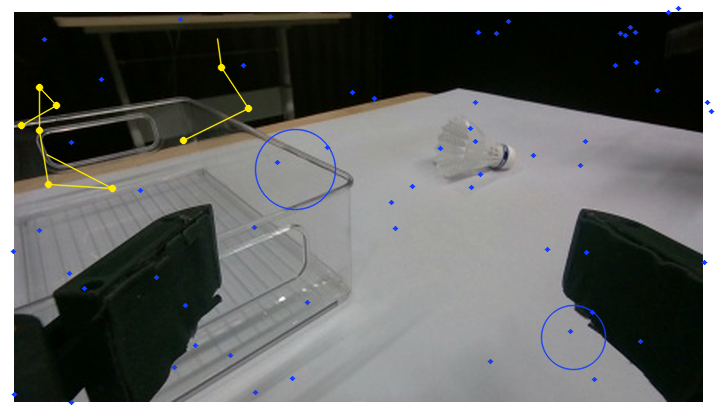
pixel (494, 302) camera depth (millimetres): 213
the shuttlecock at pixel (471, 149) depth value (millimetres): 347
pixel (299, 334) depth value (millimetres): 192
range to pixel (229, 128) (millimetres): 280
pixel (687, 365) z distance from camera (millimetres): 63
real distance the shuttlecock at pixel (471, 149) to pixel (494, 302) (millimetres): 179
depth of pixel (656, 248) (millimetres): 67
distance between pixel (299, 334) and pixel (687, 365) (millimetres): 164
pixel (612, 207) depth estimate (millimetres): 310
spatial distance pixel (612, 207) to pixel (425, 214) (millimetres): 168
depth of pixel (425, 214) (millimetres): 302
